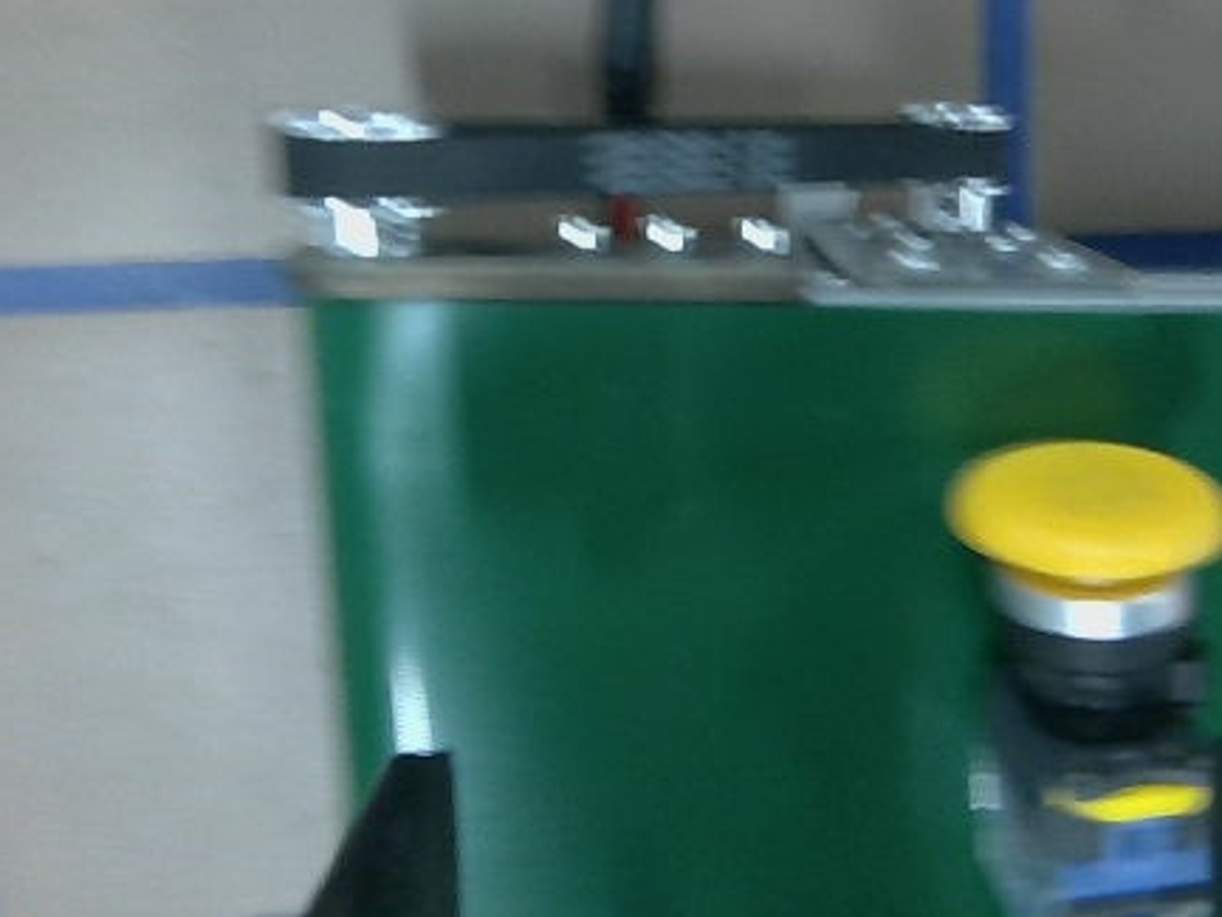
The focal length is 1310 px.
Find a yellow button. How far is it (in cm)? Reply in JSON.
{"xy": [1099, 517], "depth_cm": 20.5}
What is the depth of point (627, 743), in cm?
22.6
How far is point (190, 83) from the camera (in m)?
0.267
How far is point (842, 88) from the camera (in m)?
0.276
